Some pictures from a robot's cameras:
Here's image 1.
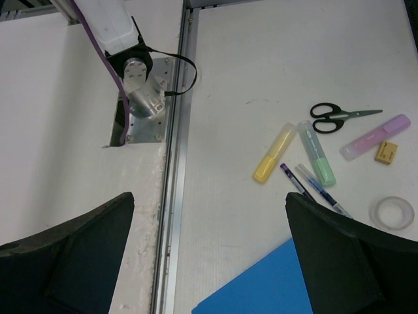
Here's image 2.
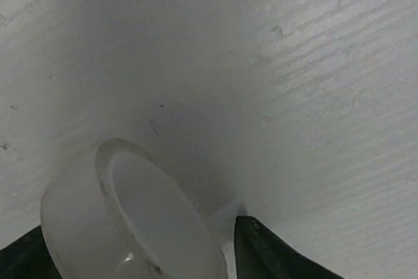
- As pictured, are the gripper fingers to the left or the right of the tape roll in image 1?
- left
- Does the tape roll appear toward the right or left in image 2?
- left
